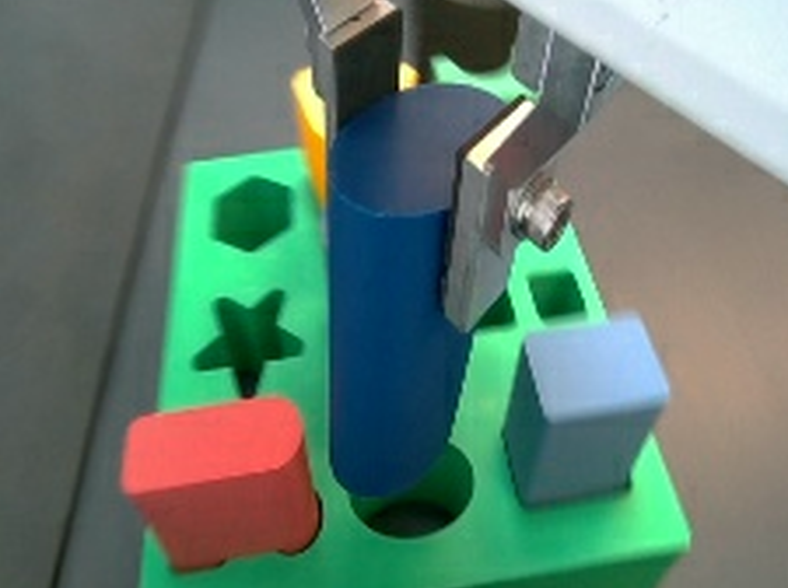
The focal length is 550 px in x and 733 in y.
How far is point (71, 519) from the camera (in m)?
0.29
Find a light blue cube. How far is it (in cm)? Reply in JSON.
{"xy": [593, 414], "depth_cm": 20.0}
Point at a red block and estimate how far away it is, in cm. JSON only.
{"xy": [222, 481], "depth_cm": 19.1}
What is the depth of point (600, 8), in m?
0.07
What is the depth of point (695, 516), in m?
0.28
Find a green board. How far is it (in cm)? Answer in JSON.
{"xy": [642, 544], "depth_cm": 22.7}
